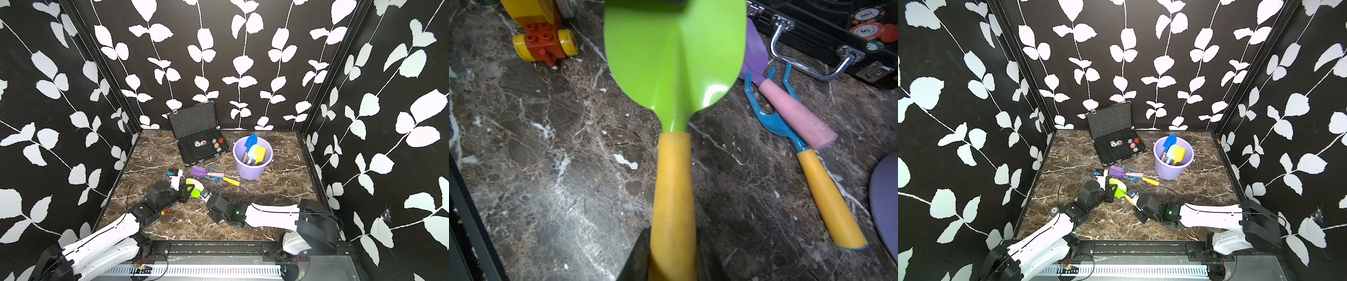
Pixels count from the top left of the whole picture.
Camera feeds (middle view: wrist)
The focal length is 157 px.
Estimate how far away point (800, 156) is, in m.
0.191
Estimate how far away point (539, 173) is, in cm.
16.7
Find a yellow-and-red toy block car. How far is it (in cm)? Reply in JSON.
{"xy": [544, 42], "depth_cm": 17.8}
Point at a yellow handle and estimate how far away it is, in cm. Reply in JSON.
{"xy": [673, 185], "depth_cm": 7.1}
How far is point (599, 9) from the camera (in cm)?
23.8
